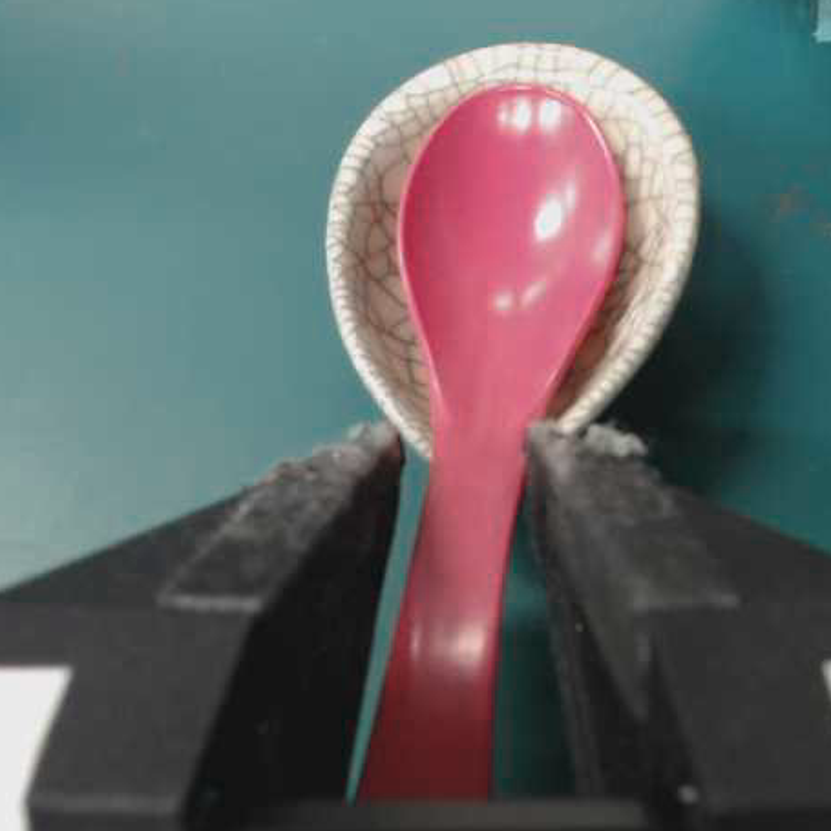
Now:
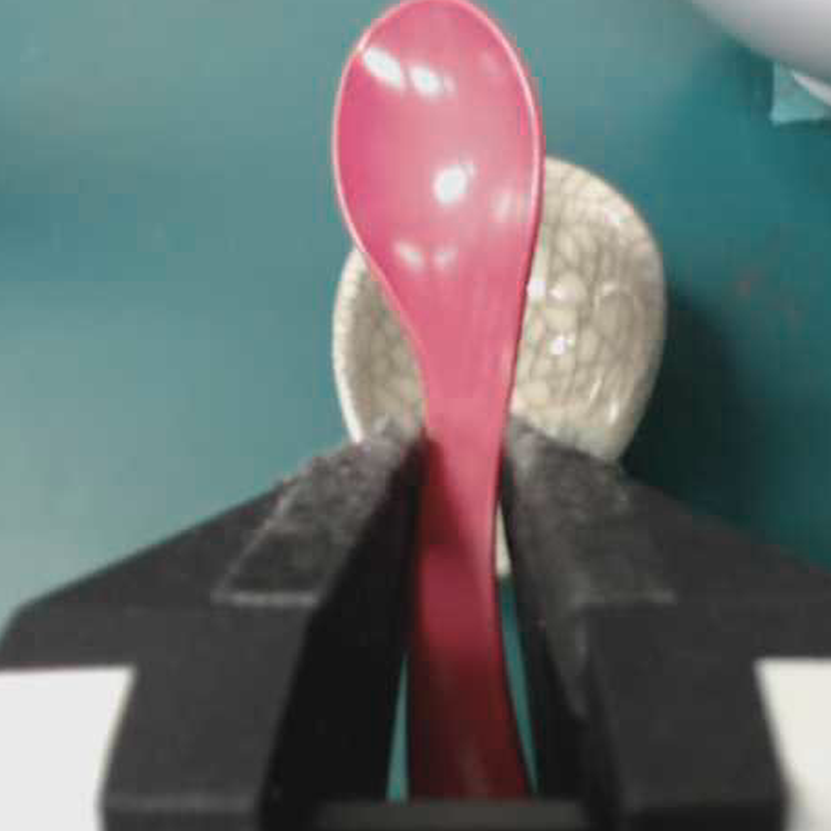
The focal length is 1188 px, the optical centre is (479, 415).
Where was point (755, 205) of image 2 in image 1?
[794, 124]
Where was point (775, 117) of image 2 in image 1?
[819, 36]
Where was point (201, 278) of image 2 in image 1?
[193, 178]
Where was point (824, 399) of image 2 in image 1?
out of view
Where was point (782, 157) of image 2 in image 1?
[826, 77]
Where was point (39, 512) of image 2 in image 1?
[0, 412]
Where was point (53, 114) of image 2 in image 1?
[47, 7]
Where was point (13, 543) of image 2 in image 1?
out of view
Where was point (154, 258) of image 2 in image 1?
[143, 156]
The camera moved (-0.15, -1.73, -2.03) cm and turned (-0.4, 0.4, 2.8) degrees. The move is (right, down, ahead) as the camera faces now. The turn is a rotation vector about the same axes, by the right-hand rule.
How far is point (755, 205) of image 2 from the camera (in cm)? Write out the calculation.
Same point in image 1: (794, 124)
Lens distortion: small
Corrected for the turn = (794, 124) rotated by (0.4, -0.4, -2.8) degrees = (771, 101)
Shift in y = 101 - 205 = -104 px
Pixels from centre = 101 - 415 = -314 px
Depth = (focal length * move down - pixels from centre * move ahead) / shift = (1188 * (-1.73) - (-314) * (-2.03)) / (-104) = (-2055.24 - 637.42) / (-104) = -2692.66 / (-104) = 25.9 cm
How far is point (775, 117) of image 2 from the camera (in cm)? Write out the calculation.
Same point in image 1: (819, 36)
Lens distortion: small
Corrected for the turn = (819, 36) rotated by (0.4, -0.4, -2.8) degrees = (792, 12)
Shift in y = 12 - 117 = -105 px
Pixels from centre = 12 - 415 = -403 px
Depth = (focal length * move down - pixels from centre * move ahead) / shift = (1188 * (-1.73) - (-403) * (-2.03)) / (-105) = (-2055.24 - 818.09) / (-105) = -2873.33 / (-105) = 27.4 cm
